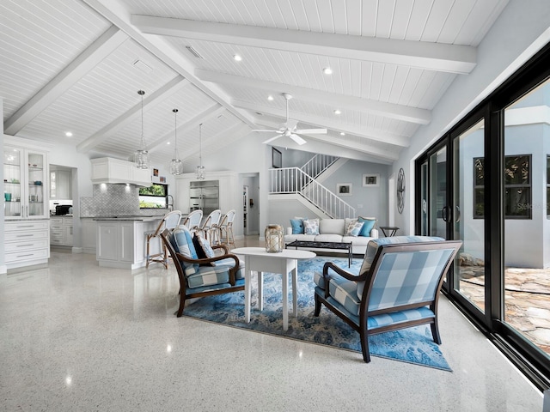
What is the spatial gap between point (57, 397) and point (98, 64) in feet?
16.7

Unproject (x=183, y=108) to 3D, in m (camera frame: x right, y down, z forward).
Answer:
(-2.40, -2.56, 7.00)

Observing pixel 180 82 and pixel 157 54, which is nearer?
pixel 157 54

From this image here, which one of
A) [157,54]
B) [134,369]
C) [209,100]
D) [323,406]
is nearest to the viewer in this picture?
[323,406]

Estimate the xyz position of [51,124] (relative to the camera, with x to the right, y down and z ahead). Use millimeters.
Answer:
(-4885, -1798, 5852)

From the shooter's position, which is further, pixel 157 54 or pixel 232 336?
pixel 157 54

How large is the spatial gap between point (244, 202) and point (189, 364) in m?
8.78

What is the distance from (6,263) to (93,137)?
11.0 ft

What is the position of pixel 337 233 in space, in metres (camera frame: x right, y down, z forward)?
(1.61, 0.72, 6.91)

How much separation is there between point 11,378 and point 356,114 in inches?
210

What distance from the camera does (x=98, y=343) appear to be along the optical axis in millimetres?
2297

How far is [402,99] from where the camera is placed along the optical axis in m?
3.70

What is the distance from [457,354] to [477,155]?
76.6 inches

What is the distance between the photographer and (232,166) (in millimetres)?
9891

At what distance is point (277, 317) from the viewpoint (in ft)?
9.13

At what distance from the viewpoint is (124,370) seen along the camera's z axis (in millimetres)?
1914

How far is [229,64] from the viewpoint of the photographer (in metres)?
4.46

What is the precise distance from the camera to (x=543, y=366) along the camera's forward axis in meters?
1.78

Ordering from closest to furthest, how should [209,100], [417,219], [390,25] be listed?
[390,25] → [417,219] → [209,100]

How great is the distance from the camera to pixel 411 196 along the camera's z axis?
5.31 m

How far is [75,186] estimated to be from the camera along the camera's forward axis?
7023 mm

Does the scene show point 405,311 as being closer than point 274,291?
Yes

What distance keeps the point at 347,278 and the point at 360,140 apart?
18.0ft
